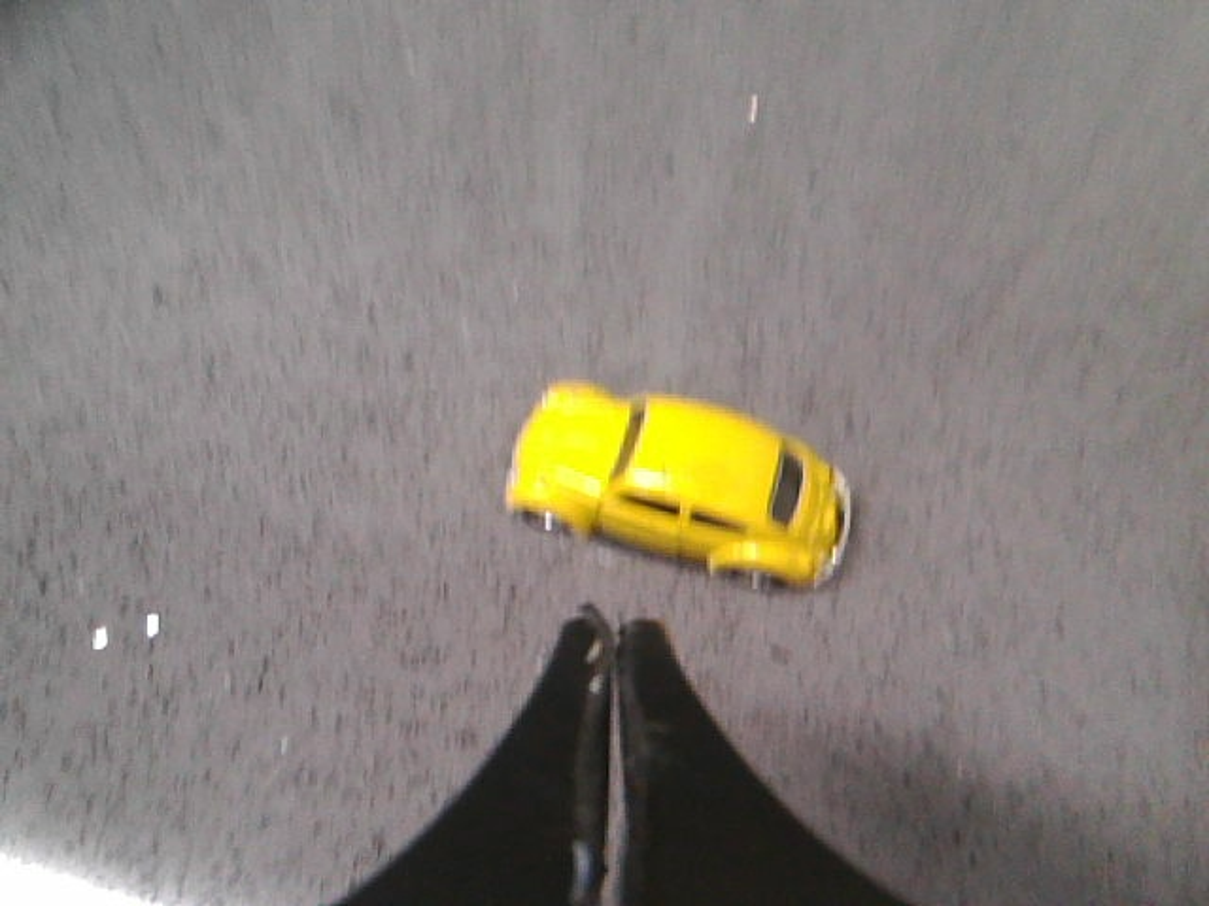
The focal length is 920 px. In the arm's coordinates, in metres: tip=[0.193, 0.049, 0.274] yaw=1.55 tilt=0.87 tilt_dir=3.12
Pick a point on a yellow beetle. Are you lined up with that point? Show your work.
Yellow beetle: at (677, 476)
Where the gripper would land, going straight down: (616, 834)
Offset right in the picture ≈ 0.020 m
Offset up in the picture ≈ 0.092 m
Picture right, in the arm's axes = (cos(yaw), sin(yaw)) = (cos(1.55), sin(1.55)) = (0.021, 1.000)
Picture up, in the arm's axes = (-sin(yaw), cos(yaw)) = (-1.000, 0.021)
Move = offset right × picture right + offset up × picture up = 0.020 × (0.021, 1.000) + 0.092 × (-1.000, 0.021) = (-0.092, 0.022) m
Target = tip + move = (0.193, 0.049) + (-0.092, 0.022) = (0.101, 0.071) m
Distance to move = √((-0.092)² + 0.022²) = 0.095 m
Lined up (within 0.02 m)? 0.095 ≥ 0.02, so no
